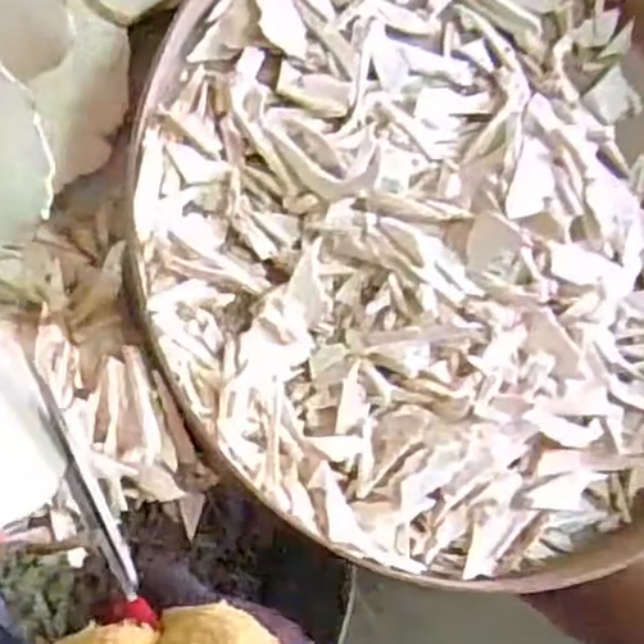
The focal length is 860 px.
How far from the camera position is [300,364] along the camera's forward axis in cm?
37.6

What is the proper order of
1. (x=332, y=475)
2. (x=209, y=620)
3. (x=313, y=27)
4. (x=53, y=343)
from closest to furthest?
1. (x=209, y=620)
2. (x=53, y=343)
3. (x=332, y=475)
4. (x=313, y=27)

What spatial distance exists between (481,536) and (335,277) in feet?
0.430

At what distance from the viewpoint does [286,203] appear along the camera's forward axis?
381 mm

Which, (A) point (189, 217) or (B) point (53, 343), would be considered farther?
(A) point (189, 217)

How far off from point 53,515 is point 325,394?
0.126 meters

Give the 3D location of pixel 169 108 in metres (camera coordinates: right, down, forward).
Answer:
(-0.067, -0.091, 0.383)

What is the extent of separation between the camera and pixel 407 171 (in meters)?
0.384

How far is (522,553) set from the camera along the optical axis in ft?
1.268

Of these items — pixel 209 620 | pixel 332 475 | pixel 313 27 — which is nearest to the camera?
pixel 209 620

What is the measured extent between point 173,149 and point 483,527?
0.212 metres

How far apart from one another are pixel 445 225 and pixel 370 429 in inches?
3.75

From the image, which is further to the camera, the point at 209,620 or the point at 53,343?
the point at 53,343

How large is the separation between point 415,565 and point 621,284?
0.163 meters

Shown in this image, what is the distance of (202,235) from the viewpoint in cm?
37.4

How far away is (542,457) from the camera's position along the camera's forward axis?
1.284ft

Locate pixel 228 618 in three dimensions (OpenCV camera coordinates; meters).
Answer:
(-0.029, 0.093, 0.260)

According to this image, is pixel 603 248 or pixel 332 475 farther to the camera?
pixel 603 248

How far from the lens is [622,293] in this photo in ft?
1.379

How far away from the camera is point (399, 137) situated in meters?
0.389

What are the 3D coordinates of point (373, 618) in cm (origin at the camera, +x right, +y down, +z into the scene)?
(5.4, 30.9, 87.4)

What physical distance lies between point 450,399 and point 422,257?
0.062m

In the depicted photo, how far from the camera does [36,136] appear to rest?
1.066 feet
